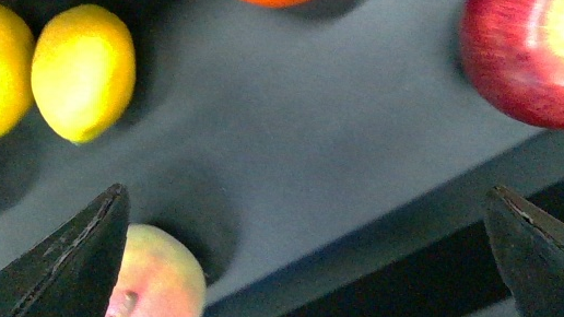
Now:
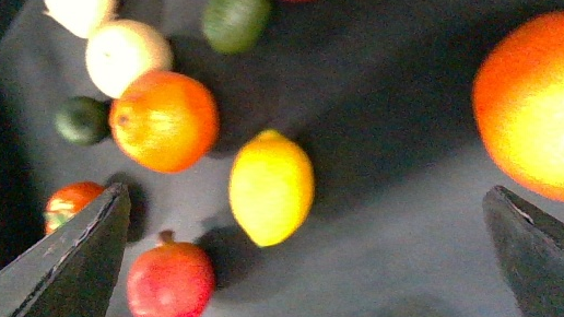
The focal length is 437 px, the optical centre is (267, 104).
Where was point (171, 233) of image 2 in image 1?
out of view
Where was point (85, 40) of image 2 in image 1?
out of view
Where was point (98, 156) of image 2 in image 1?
out of view
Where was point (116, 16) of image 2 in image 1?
out of view
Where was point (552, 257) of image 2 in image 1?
on the gripper
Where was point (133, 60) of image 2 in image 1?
out of view
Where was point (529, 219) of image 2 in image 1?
on the gripper
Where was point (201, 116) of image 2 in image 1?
out of view
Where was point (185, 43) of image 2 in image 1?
out of view
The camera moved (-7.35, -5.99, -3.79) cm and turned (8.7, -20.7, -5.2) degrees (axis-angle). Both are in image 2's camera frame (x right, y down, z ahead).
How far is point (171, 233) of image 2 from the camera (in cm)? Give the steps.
Same point in image 1: out of view, so can't triangulate
Depth by eye ≈ 42.8 cm
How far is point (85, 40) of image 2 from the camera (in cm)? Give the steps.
Same point in image 1: out of view, so can't triangulate
Depth by eye ≈ 56.5 cm
